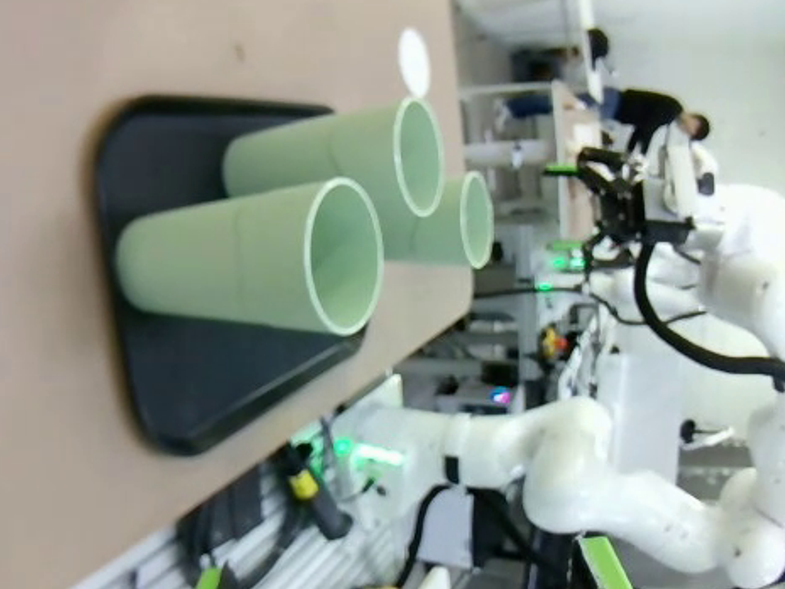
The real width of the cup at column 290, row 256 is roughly 71 millimeters.
